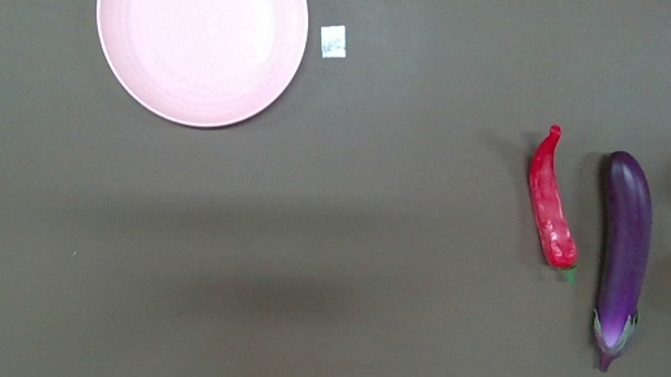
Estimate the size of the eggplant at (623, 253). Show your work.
Actual span ≈ 22.2 cm
Edge pixels: (616, 356), (631, 156)
Apparent span = √((631 − 616)² + (356 − 156)²) = 201 px
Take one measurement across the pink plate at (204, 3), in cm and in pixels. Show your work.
Actual span ≈ 19.8 cm
Edge pixels: (98, 17), (307, 17)
Apparent span = 307 − 98 = 209 px
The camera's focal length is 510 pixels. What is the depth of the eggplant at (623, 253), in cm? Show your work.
Distance from the camera = focal length × actual span / apparent span = 510 × 22.2 / 201 = 56.3 cm
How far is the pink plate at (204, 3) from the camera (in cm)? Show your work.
Distance from the camera = focal length × actual span / apparent span = 510 × 19.8 / 209 = 48.3 cm
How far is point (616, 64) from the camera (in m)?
0.52
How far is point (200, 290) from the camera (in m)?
0.55
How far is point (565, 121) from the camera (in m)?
0.53
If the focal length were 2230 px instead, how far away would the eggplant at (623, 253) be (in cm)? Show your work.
Distance from the camera = focal length × actual span / apparent span = 2230 × 22.2 / 201 = 246.3 cm
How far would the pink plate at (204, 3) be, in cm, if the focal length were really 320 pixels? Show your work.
Distance from the camera = focal length × actual span / apparent span = 320 × 19.8 / 209 = 30.3 cm
